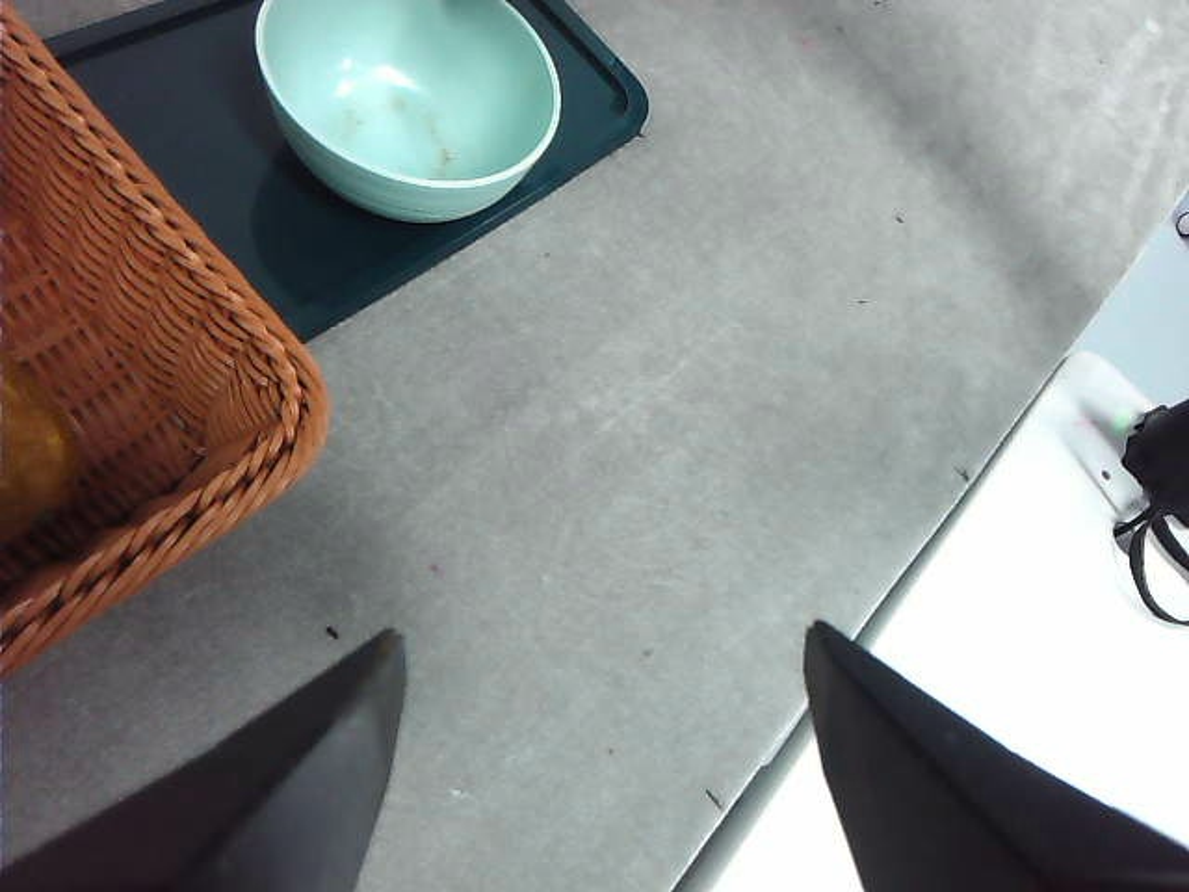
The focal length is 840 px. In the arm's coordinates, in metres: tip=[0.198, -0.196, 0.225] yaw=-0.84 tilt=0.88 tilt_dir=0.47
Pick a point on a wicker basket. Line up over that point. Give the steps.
Wicker basket: pixel (188, 389)
Where the gripper would land: (439, 794)
Offset right in the image ≈ -0.102 m
Offset up in the image ≈ 0.125 m
Image right, in the arm's axes = (cos(yaw), sin(yaw)) = (cos(-0.84), sin(-0.84)) = (0.667, -0.745)
Image up, in the arm's axes = (-sin(yaw), cos(yaw)) = (0.745, 0.667)
Move = offset right * image right + offset up * image up = -0.102 * (0.667, -0.745) + 0.125 * (0.745, 0.667) = (0.025, 0.159) m
Target = tip + move = (0.198, -0.196) + (0.025, 0.159) = (0.223, -0.037) m
Length of the move = sqrt(0.025^2 + 0.159^2) = 0.161 m
Lined up already (within 0.02 m)? 0.161 >= 0.02, so no
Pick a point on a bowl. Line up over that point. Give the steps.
Bowl: pixel (418, 106)
Where the gripper would land: (439, 794)
Offset right in the image ≈ -0.040 m
Offset up in the image ≈ 0.297 m
Image right, in the arm's axes = (cos(yaw), sin(yaw)) = (cos(-0.84), sin(-0.84)) = (0.667, -0.745)
Image up, in the arm's axes = (-sin(yaw), cos(yaw)) = (0.745, 0.667)
Move = offset right * image right + offset up * image up = -0.040 * (0.667, -0.745) + 0.297 * (0.745, 0.667) = (0.195, 0.228) m
Target = tip + move = (0.198, -0.196) + (0.195, 0.228) = (0.393, 0.032) m
Length of the move = sqrt(0.195^2 + 0.228^2) = 0.300 m
Lined up already (within 0.02 m)? 0.300 >= 0.02, so no
